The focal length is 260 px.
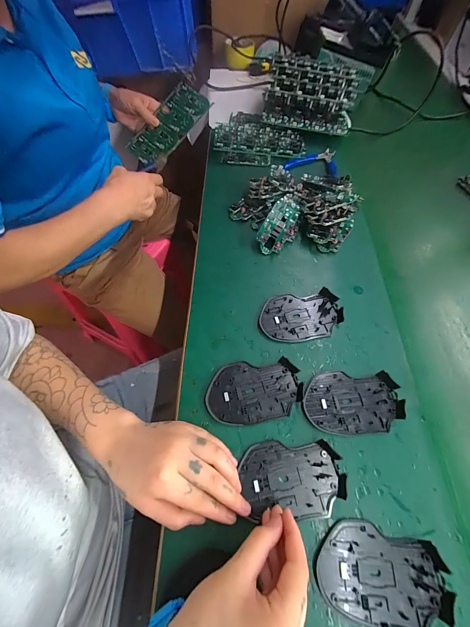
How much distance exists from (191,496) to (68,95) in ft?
1.856

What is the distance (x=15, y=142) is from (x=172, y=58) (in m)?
0.636

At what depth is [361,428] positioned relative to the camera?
304mm

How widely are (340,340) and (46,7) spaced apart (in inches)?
25.15

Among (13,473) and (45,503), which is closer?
(13,473)

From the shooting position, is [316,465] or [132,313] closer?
[316,465]

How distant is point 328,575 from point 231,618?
121mm

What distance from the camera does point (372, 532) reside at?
0.847 ft

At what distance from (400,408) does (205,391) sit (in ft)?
0.772

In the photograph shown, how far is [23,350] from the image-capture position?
32.4 centimetres

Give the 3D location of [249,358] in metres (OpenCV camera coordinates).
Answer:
(0.020, 0.059, 0.343)

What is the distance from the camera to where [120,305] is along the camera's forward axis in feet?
2.014

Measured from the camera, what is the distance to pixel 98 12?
2.103 ft

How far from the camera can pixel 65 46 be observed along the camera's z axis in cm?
40.5

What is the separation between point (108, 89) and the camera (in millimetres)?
539

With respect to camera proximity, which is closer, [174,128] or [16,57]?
[16,57]

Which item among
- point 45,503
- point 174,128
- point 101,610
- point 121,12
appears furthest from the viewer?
point 121,12

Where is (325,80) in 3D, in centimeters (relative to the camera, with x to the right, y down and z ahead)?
(19.0, -49.1, 54.5)

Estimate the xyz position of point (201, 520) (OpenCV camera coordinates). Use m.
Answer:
(-0.033, 0.200, 0.250)

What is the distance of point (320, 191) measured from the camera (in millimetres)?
465

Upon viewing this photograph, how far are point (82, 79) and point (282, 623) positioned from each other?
0.696 meters

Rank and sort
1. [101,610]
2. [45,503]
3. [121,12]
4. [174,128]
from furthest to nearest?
[121,12] → [174,128] → [101,610] → [45,503]

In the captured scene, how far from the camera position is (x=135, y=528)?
0.372 metres
